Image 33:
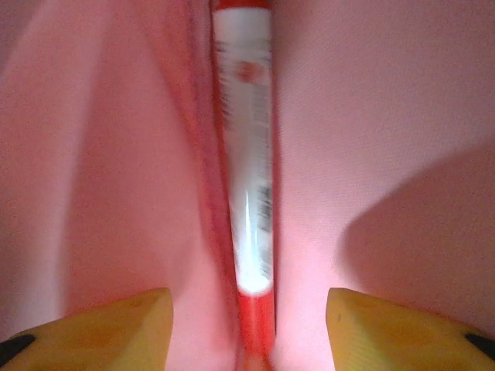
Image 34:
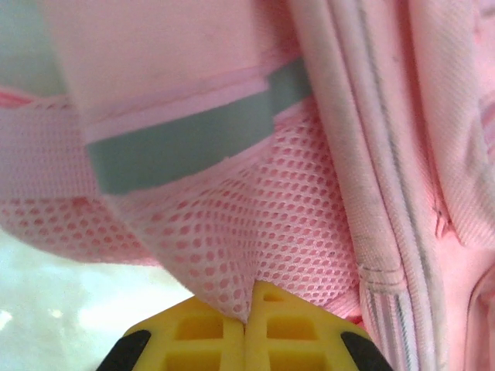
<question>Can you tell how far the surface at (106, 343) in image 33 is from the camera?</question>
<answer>Approximately 6.1 cm.</answer>
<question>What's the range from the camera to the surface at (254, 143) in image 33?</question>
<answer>Approximately 8.2 cm.</answer>
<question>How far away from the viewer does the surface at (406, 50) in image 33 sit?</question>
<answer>Approximately 6.9 cm.</answer>
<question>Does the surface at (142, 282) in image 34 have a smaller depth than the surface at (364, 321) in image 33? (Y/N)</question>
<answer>N.</answer>
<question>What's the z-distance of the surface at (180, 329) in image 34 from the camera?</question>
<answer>Approximately 6.8 cm.</answer>
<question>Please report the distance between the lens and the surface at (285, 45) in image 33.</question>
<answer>Approximately 7.6 cm.</answer>
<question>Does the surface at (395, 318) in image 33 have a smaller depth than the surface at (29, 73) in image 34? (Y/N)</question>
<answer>Y.</answer>
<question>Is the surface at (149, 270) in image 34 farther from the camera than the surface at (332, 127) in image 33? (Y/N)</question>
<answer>Y.</answer>
